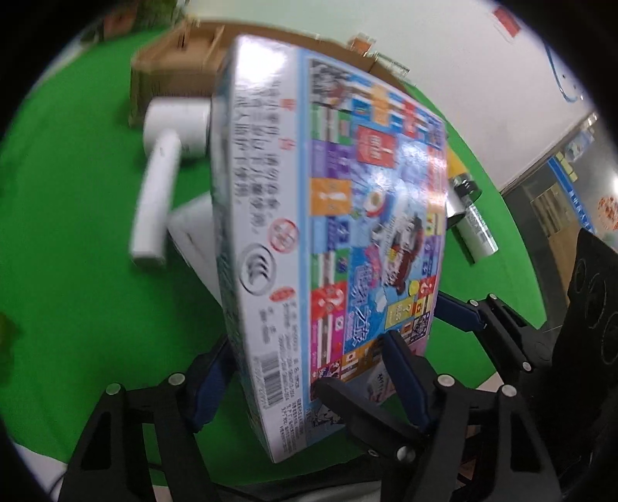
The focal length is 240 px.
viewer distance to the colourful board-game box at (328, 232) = 0.076 m
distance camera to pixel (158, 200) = 0.132 m
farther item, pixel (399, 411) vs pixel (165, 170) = Pixel (399, 411)
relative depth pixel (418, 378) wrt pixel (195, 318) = -0.072 m
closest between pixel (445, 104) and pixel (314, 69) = Pixel (314, 69)
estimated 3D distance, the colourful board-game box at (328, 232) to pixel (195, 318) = 0.116 m
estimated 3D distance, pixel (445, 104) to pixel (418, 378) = 1.472 m
